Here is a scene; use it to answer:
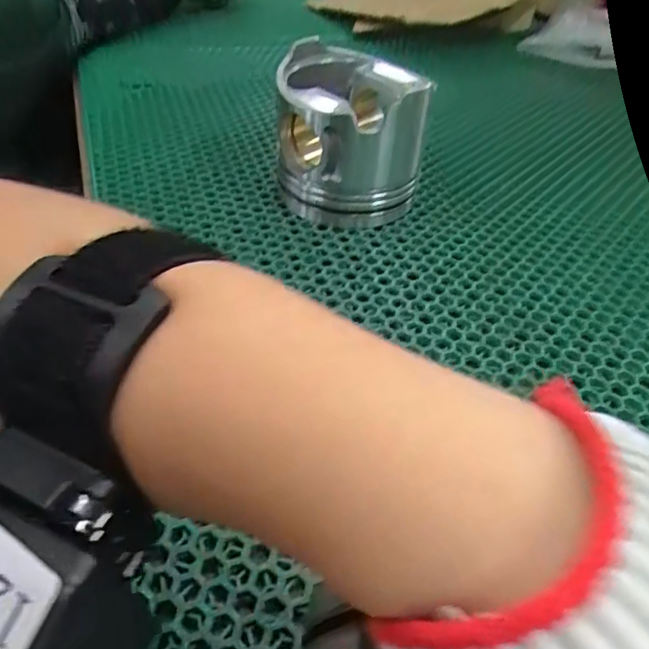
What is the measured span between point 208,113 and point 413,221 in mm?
359

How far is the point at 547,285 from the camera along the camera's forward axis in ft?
1.249

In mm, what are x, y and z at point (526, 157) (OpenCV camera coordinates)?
(283, -234, 770)

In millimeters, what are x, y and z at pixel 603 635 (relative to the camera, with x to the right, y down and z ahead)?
(34, 38, 68)

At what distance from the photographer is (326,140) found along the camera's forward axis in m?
0.373

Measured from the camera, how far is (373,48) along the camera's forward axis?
74.1 centimetres

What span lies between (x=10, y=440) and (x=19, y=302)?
0.102 ft

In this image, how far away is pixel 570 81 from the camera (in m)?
0.711

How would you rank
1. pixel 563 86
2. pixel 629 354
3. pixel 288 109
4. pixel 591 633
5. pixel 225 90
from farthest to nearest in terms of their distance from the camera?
1. pixel 563 86
2. pixel 225 90
3. pixel 288 109
4. pixel 629 354
5. pixel 591 633

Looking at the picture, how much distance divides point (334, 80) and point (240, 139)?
1.094 feet

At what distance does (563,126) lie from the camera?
29.16 inches

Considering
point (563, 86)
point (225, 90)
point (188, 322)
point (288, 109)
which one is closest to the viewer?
point (188, 322)

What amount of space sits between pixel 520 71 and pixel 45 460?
773 millimetres

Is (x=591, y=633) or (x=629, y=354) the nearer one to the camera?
(x=591, y=633)

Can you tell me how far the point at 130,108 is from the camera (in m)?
0.625

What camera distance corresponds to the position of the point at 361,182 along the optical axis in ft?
1.305

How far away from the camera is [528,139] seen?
2.492 feet

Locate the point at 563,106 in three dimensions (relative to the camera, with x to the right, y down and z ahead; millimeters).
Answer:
(315, -288, 726)

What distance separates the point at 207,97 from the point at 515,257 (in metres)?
0.406

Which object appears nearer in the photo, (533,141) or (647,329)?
(647,329)

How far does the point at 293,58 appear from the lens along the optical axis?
0.408 m

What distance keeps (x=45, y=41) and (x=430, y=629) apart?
60.4cm
